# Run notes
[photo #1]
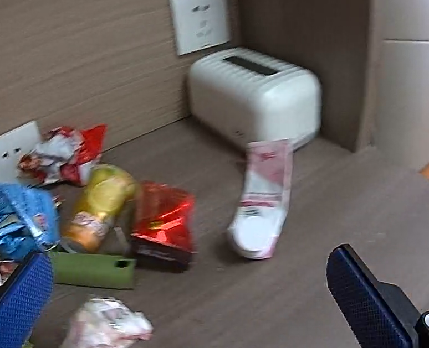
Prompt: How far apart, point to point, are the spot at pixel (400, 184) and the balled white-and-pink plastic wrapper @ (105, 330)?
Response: My estimate is 13.5 in.

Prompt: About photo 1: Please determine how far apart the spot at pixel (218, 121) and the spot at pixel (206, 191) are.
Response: Just about 4.3 in.

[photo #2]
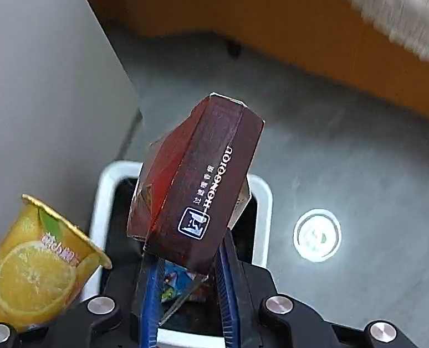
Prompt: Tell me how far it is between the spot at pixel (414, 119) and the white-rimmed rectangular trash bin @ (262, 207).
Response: Somewhere around 22.5 in.

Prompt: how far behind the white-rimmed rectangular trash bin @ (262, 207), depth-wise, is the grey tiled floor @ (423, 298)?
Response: It's 9.0 in farther away.

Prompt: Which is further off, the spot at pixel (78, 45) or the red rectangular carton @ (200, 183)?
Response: The spot at pixel (78, 45), it's more distant.

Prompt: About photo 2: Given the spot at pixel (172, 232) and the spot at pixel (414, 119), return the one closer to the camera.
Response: The closer one is the spot at pixel (172, 232).

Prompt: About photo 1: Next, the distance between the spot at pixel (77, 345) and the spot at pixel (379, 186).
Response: Straight line: 13.5 in.

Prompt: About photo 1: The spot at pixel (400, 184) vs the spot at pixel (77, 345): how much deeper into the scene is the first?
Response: By about 6.1 in.

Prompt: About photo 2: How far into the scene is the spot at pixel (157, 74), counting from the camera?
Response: Around 30.9 in.

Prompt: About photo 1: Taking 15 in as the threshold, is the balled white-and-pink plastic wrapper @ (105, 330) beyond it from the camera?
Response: No

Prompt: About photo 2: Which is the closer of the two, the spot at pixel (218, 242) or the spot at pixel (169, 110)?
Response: The spot at pixel (218, 242) sits closer.

